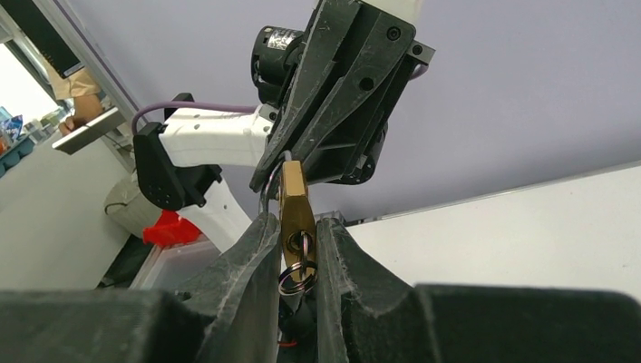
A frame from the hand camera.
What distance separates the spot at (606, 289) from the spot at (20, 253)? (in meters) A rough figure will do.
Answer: 2.51 meters
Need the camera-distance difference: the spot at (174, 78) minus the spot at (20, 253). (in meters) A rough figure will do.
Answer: -1.30 meters
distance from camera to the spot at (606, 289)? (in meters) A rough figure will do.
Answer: 0.55 meters
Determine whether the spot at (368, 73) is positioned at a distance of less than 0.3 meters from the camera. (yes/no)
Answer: yes
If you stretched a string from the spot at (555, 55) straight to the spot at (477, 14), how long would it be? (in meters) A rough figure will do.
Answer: 0.15 meters
